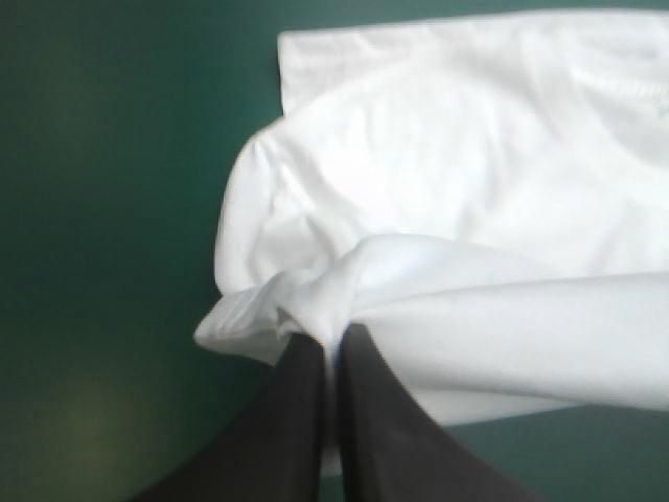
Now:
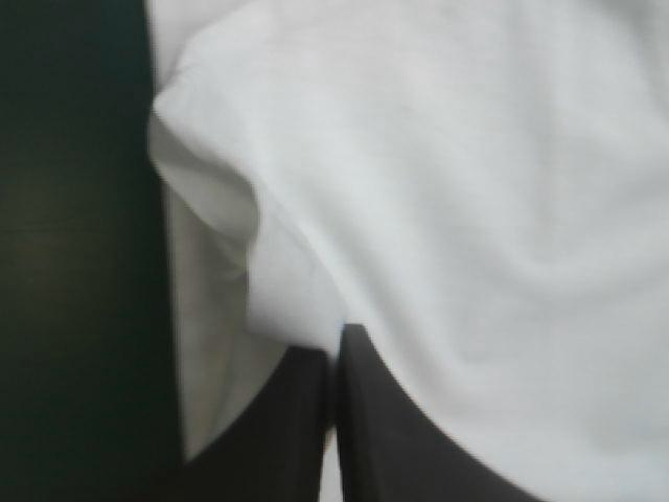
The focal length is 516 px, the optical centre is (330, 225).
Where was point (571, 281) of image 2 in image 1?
out of view
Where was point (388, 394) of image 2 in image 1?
on the gripper
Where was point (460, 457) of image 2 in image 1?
on the gripper
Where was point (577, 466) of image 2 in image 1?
out of view
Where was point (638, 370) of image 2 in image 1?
out of view
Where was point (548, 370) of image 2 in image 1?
out of view
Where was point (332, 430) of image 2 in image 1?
on the gripper
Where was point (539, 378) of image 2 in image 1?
out of view
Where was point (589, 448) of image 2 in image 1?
out of view
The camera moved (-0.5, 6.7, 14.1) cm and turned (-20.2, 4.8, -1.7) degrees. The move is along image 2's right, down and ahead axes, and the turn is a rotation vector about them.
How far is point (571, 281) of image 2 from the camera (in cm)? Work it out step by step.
Same point in image 1: out of view, so can't triangulate
Depth by eye ≈ 18.3 cm
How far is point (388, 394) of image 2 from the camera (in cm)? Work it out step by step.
Same point in image 1: it moves with the camera, so can't triangulate
Depth by eye ≈ 8.6 cm
